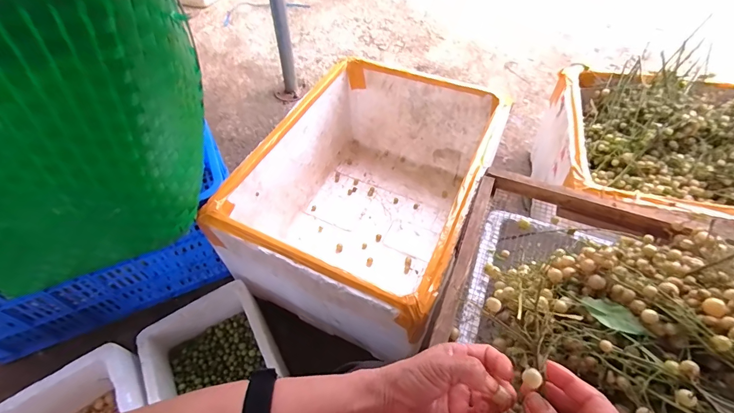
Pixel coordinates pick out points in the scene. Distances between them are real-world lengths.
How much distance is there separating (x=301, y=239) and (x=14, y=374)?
63.0cm

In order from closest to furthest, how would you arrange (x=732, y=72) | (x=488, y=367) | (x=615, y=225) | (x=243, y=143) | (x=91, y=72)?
(x=488, y=367) → (x=91, y=72) → (x=615, y=225) → (x=243, y=143) → (x=732, y=72)

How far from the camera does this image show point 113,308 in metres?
0.801

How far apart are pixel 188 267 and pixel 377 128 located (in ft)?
2.017

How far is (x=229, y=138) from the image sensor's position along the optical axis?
3.794 ft

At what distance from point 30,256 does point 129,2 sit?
0.368 m

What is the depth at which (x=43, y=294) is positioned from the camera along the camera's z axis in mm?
683

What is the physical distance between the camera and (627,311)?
16.89 inches

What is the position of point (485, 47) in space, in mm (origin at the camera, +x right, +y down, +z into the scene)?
(462, -623, 1459)

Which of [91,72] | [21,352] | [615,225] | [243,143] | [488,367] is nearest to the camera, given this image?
[488,367]

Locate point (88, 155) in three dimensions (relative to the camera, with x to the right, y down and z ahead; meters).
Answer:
(-0.331, -0.060, 0.437)

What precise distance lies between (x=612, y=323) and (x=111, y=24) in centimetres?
61.7

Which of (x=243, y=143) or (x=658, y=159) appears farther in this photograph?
(x=243, y=143)

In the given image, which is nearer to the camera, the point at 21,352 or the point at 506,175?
the point at 506,175

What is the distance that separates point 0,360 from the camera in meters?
0.750

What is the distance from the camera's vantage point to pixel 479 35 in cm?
150.8

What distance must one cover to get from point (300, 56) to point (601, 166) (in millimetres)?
1078

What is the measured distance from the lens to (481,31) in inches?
60.21

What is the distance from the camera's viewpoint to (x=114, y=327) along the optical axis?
82.6 centimetres

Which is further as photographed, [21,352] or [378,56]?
[378,56]

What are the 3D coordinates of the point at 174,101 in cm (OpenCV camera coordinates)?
(-26.6, -14.6, 50.9)

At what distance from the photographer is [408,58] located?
142.6 centimetres

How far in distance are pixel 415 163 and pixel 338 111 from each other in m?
0.270
